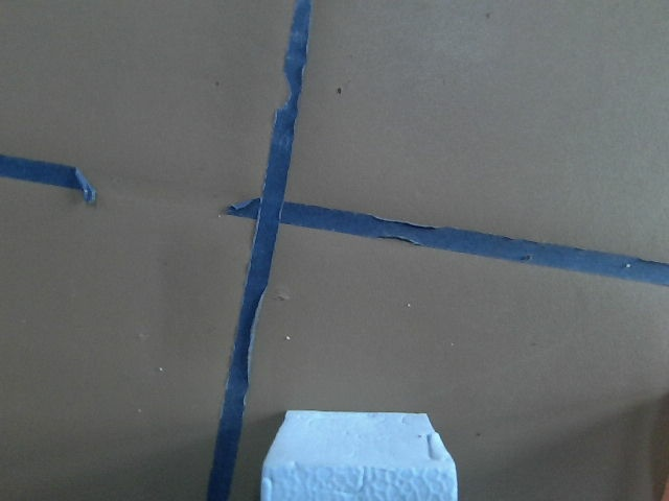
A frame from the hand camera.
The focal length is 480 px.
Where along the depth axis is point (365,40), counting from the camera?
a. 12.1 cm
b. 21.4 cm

b

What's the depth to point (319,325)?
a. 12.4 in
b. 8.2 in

b

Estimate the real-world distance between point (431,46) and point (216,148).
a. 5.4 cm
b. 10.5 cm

b

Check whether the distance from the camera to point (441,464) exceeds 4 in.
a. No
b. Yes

b

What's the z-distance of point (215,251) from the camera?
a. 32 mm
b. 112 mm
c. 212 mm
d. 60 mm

c

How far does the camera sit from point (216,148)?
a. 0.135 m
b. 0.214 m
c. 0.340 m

b

